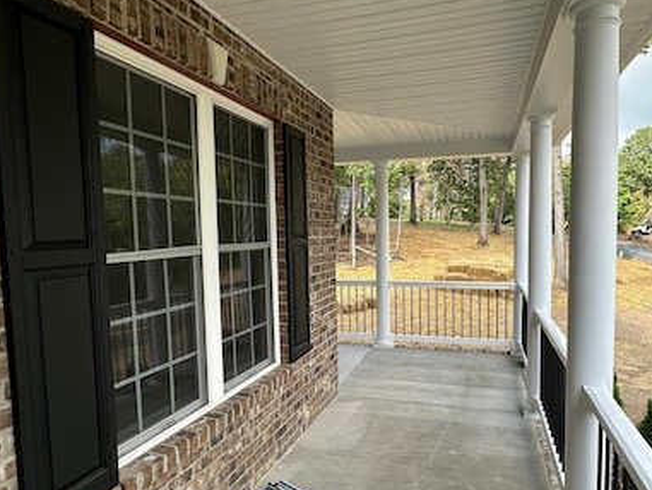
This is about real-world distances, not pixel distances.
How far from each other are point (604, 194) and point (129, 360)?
7.34 feet

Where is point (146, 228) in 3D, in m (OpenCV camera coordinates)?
(-0.84, -0.07, 2.24)

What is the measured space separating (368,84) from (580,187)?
216cm

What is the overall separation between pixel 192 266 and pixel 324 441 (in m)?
1.93

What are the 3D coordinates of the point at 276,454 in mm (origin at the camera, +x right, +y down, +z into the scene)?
(-344, 1525, 3276)

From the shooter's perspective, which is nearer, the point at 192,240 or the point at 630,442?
the point at 630,442

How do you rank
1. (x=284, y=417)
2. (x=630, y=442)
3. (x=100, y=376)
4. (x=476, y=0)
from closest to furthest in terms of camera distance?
1. (x=630, y=442)
2. (x=100, y=376)
3. (x=476, y=0)
4. (x=284, y=417)

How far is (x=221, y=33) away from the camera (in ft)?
8.77

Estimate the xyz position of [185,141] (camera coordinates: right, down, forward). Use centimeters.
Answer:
(-74, -55, 255)

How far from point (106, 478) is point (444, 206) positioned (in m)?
28.0

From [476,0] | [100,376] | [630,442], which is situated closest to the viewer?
[630,442]

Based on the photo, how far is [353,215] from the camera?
1687cm

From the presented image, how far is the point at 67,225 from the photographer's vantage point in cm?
166

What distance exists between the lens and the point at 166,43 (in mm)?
2240

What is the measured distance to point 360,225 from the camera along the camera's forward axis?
78.6 feet

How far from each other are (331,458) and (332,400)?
3.76 ft

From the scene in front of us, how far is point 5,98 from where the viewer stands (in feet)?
4.84

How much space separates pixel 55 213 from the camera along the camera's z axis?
5.32 feet

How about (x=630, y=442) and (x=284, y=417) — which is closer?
(x=630, y=442)

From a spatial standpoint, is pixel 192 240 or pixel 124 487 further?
pixel 192 240

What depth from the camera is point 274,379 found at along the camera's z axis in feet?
10.8

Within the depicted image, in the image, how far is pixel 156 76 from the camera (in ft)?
7.59

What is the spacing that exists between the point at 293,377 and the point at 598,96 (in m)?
2.78
